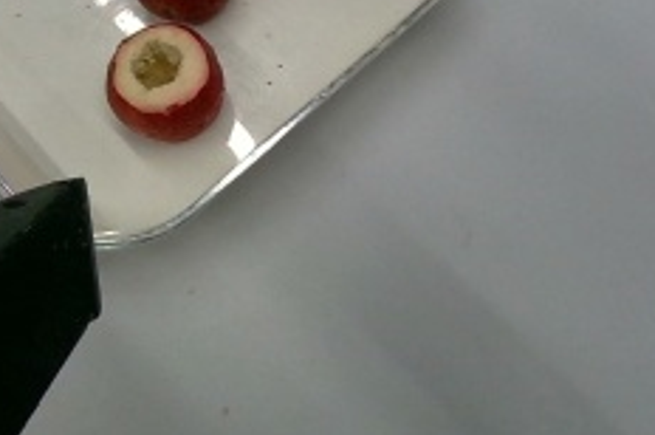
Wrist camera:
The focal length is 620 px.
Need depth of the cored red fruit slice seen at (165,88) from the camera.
About 15.5 cm.
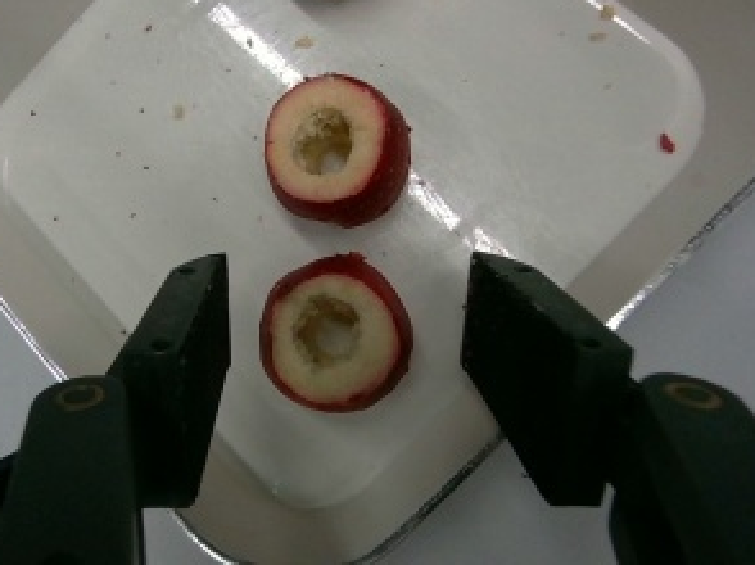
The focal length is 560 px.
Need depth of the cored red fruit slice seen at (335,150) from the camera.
About 11.5 cm.
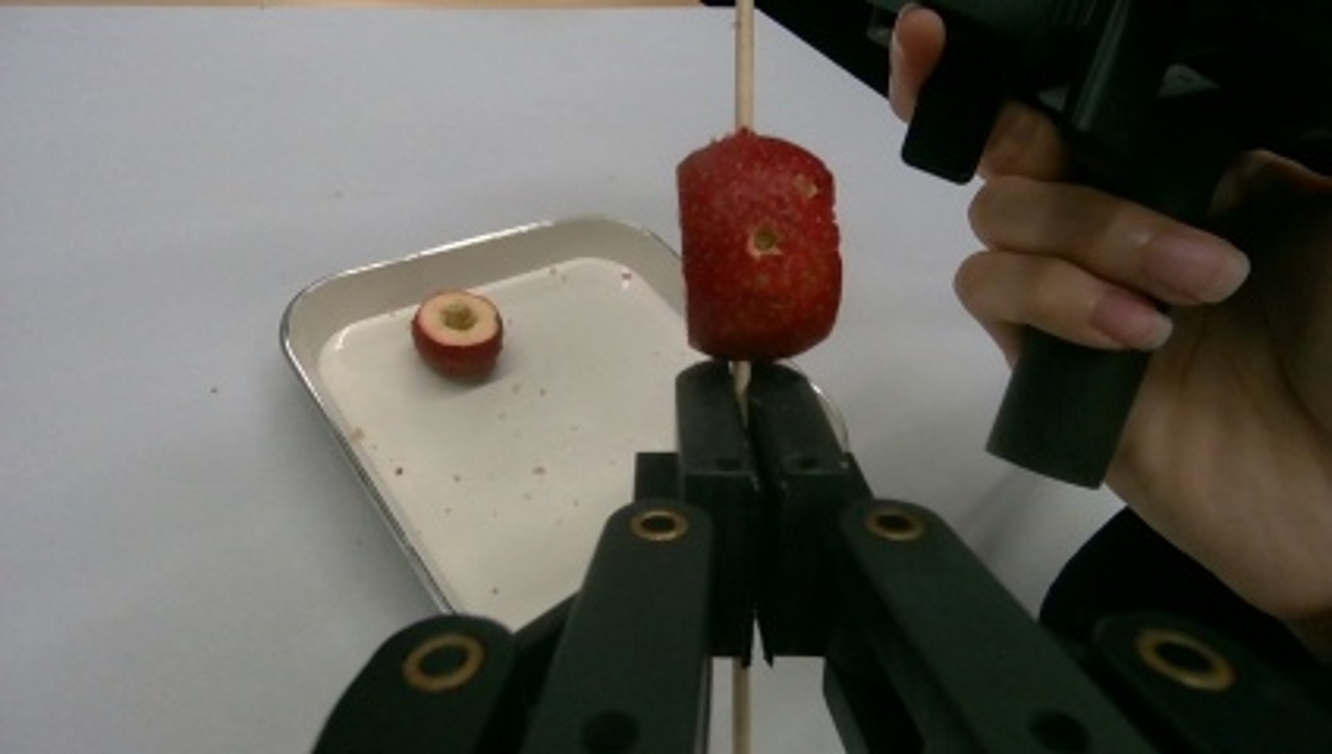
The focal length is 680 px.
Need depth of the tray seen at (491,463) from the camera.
About 21.2 cm.
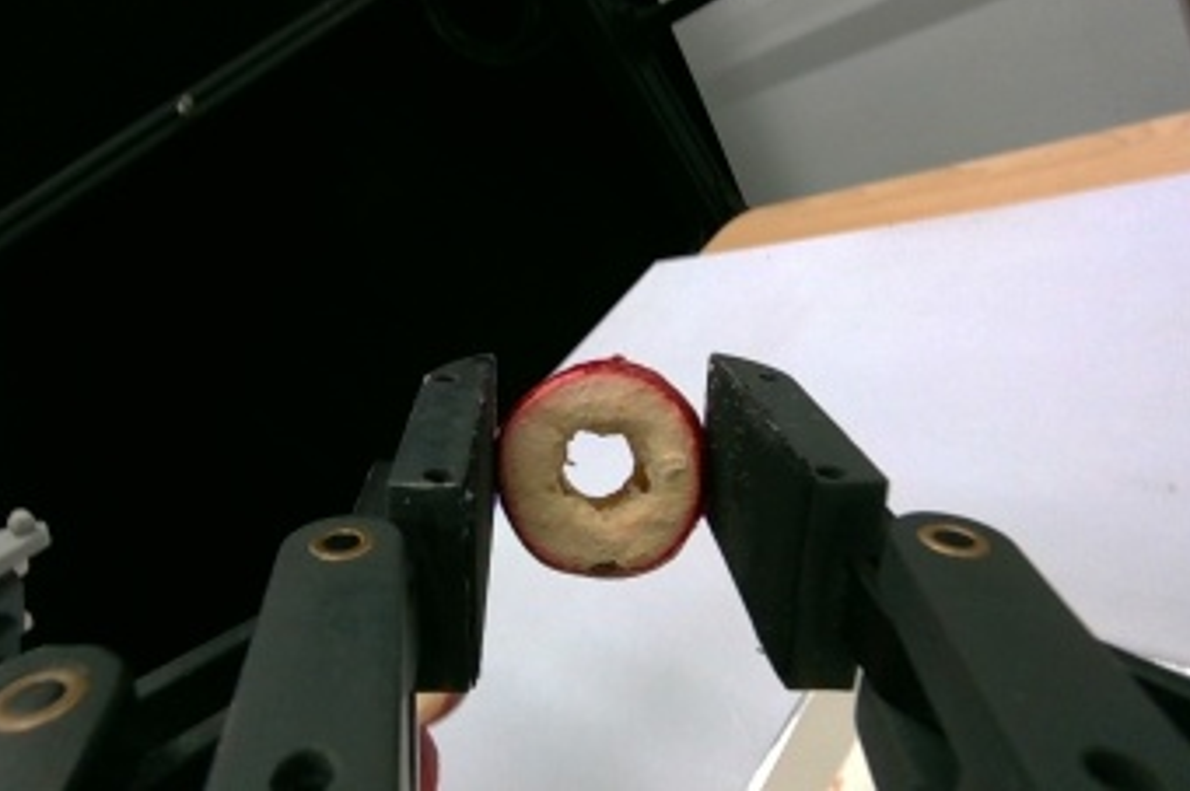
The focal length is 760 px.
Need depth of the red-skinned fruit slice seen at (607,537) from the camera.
About 8.3 cm.
